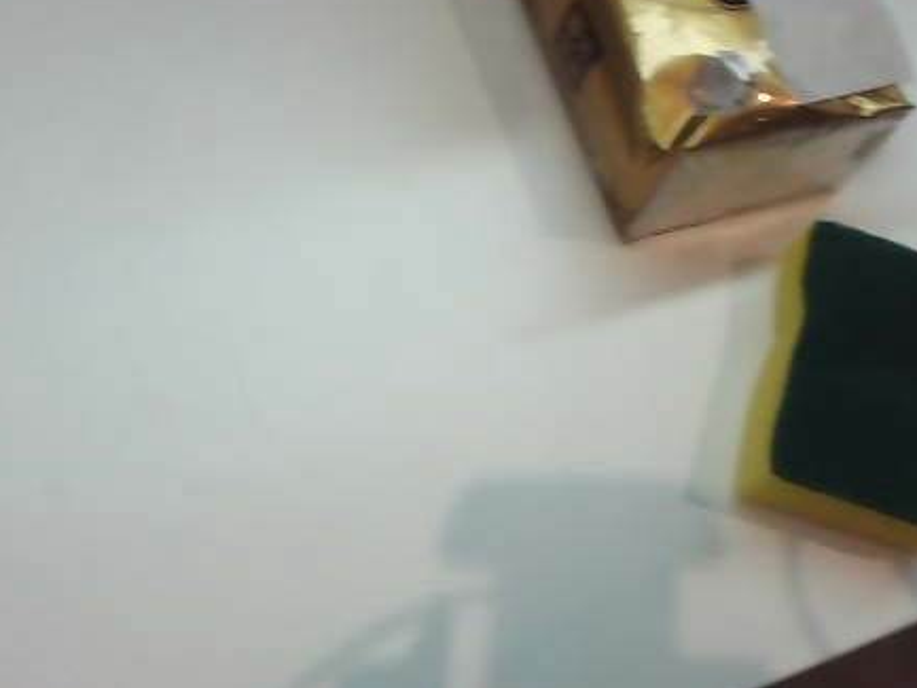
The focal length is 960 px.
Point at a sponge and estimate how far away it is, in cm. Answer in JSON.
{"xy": [860, 413], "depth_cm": 32.6}
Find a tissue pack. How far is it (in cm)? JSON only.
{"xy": [695, 128], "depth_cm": 31.9}
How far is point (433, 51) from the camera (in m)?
0.383
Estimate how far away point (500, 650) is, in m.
0.307
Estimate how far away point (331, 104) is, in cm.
36.8
